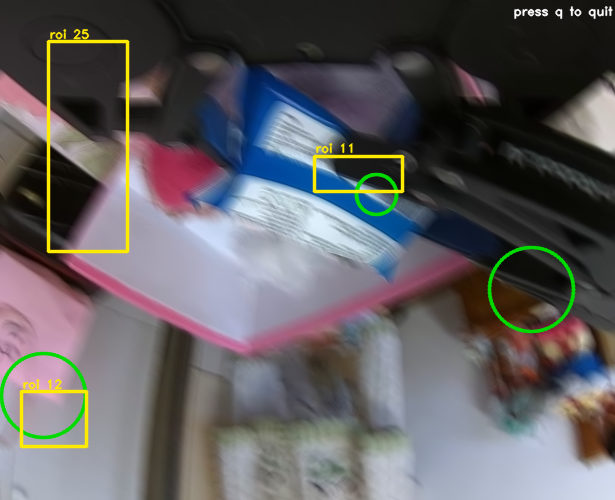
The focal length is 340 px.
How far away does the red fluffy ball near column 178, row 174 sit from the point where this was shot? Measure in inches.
8.5 inches
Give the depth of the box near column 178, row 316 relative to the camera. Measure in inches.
11.4 inches
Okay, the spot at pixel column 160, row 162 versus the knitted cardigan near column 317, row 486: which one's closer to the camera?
the spot at pixel column 160, row 162
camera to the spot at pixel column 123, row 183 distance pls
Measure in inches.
11.3 inches
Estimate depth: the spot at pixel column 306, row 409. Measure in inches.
47.9 inches
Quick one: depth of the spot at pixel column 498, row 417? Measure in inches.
38.6 inches
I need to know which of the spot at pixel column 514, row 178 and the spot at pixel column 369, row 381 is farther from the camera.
the spot at pixel column 369, row 381
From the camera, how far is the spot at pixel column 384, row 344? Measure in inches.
36.3 inches
